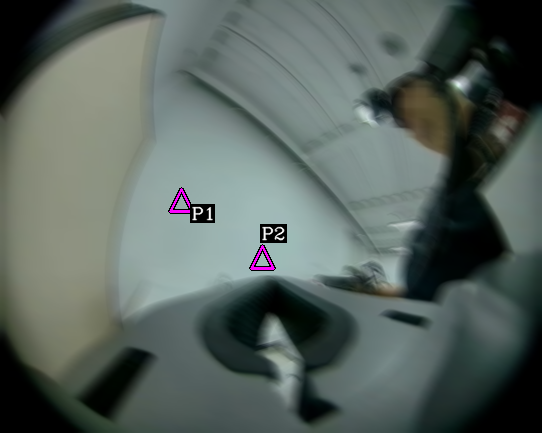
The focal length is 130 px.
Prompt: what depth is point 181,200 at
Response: 0.87 m

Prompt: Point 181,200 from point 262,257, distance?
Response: 0.91 m

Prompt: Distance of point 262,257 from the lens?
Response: 1.27 m

